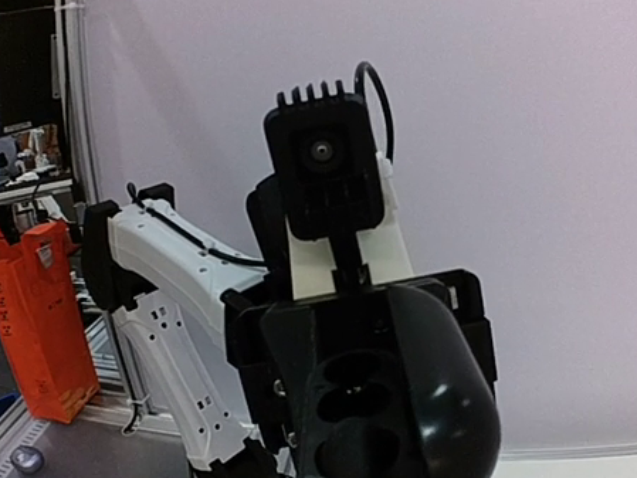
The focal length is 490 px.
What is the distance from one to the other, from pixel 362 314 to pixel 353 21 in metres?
0.450

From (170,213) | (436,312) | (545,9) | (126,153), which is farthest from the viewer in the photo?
(126,153)

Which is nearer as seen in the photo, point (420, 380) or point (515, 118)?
point (420, 380)

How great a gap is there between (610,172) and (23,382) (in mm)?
966

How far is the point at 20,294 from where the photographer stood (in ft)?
2.168

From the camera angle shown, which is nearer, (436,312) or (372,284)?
(436,312)

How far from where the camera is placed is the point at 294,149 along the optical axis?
162mm

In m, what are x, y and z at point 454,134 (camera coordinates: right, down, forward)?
(0.158, -0.125, 0.547)

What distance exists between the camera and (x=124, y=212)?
433 millimetres

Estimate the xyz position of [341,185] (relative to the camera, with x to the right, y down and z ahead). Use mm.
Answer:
(8, -19, 166)

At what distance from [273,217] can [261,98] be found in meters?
0.349

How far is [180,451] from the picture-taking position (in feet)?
2.242

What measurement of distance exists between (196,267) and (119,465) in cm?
48.0

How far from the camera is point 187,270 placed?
364mm

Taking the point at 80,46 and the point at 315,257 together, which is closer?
the point at 315,257

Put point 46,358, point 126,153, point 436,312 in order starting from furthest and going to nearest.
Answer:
point 46,358 → point 126,153 → point 436,312

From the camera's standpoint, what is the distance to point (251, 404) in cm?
18.9

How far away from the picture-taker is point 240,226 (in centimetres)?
63.8

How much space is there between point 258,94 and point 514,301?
0.423 meters

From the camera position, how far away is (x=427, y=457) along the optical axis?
6.3 centimetres

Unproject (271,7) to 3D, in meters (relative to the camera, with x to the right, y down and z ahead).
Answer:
(-0.060, -0.276, 0.534)

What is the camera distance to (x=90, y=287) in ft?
1.491

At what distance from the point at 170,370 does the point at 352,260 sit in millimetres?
347
